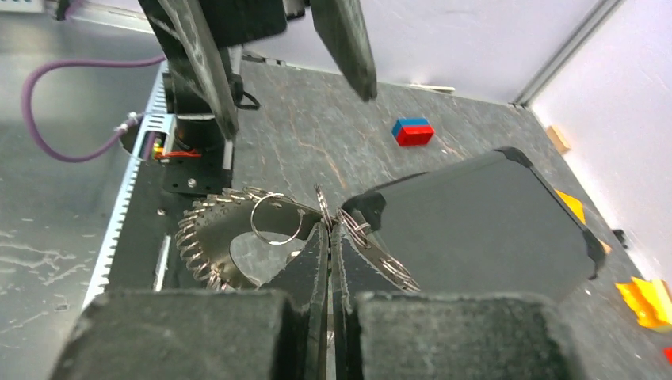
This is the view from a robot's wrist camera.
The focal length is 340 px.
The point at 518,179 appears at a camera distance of 48.1 cm.
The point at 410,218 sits 38.3 cm from the camera.
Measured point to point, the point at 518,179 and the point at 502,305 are 51.1 cm apart.
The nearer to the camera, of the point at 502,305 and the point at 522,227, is the point at 502,305.
